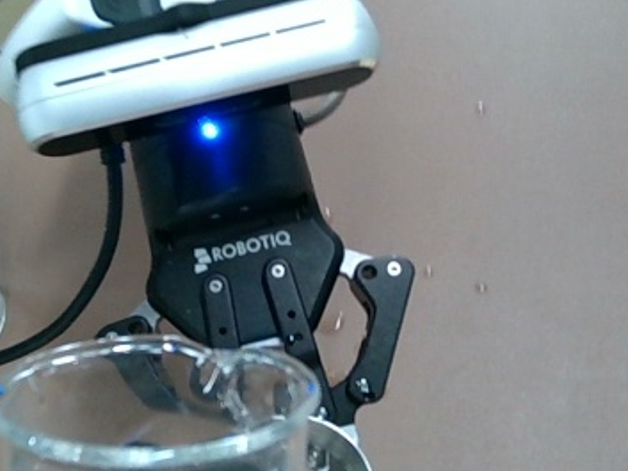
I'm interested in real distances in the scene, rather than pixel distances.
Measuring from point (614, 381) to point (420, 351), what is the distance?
0.330ft

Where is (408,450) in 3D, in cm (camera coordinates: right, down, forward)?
(4.9, 11.5, 37.8)

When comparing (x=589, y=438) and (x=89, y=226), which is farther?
(x=89, y=226)

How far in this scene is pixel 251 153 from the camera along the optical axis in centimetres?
22.4

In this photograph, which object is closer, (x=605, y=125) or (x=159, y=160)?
(x=159, y=160)

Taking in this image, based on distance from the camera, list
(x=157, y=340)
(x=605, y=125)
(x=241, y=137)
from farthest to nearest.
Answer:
(x=605, y=125)
(x=241, y=137)
(x=157, y=340)

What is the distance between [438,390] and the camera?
394mm

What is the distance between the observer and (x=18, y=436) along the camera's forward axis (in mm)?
106

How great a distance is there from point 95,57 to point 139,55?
0.51 inches

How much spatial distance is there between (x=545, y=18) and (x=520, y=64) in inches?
1.94

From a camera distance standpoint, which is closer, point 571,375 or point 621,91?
point 571,375

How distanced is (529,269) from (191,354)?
1.018 ft

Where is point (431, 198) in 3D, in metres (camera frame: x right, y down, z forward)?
(0.075, -0.024, 0.458)

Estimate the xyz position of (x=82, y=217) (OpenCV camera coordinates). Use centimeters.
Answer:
(-16.7, -1.3, 48.0)

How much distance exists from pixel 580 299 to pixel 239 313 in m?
0.255

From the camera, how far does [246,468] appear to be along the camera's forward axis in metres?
0.109

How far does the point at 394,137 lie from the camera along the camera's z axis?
1.596ft

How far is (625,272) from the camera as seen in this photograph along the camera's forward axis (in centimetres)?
41.8

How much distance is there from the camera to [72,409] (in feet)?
0.464

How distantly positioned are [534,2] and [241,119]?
1.292ft

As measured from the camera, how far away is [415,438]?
381 mm

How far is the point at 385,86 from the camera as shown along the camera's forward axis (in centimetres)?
51.2

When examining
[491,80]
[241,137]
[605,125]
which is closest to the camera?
[241,137]
